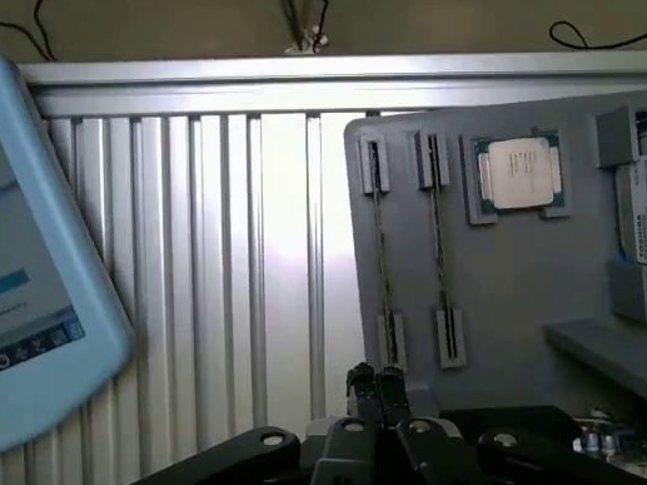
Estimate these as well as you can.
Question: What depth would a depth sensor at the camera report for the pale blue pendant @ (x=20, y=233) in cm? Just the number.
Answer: 30.1

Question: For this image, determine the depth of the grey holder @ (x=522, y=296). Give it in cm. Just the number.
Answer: 30.9

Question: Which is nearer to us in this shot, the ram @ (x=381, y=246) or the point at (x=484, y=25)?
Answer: ram @ (x=381, y=246)

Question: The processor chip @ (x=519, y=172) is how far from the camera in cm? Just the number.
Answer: 29.5

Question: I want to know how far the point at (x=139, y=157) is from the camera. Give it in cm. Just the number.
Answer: 33.7

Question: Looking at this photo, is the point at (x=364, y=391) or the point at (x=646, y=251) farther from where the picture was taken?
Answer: point at (x=646, y=251)

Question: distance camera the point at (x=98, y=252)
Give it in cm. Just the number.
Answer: 33.3

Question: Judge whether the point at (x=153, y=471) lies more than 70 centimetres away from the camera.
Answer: no

